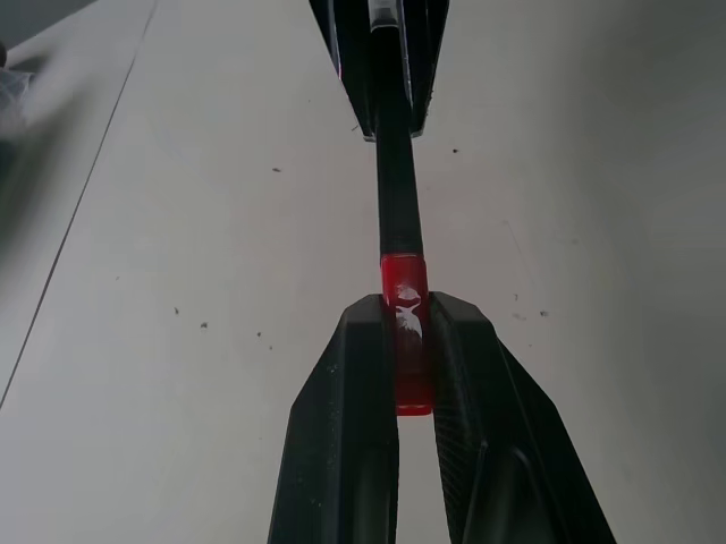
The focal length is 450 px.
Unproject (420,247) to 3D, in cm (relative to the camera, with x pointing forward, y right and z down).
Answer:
(9.9, 1.3, -0.6)

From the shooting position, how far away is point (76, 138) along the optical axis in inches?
12.32

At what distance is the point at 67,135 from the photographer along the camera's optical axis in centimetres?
32.2

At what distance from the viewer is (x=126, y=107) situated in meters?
0.308

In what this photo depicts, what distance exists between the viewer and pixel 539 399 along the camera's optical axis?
0.220ft

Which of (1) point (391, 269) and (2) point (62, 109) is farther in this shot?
(2) point (62, 109)

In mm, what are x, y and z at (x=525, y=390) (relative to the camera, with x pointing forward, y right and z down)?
(67, 25, 18)

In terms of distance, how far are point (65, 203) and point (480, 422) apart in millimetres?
297

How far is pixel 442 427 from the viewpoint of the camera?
7.8 cm

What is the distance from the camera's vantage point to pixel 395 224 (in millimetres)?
101

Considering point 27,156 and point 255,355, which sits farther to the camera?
point 27,156

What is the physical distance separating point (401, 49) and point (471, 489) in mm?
99

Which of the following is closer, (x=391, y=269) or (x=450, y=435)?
(x=450, y=435)

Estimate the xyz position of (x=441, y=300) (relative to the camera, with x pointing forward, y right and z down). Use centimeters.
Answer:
(8.9, 1.6, 0.5)

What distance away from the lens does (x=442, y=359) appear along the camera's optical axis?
7.8 cm

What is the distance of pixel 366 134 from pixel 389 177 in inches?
0.66

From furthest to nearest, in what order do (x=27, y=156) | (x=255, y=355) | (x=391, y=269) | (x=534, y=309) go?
(x=27, y=156) > (x=255, y=355) > (x=534, y=309) > (x=391, y=269)

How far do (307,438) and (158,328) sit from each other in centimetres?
14.3

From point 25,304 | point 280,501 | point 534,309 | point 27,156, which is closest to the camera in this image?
point 280,501

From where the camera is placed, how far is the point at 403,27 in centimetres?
10.2

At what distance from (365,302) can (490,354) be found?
0.028 metres

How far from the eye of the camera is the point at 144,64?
335mm

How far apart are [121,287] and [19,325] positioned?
0.066 meters
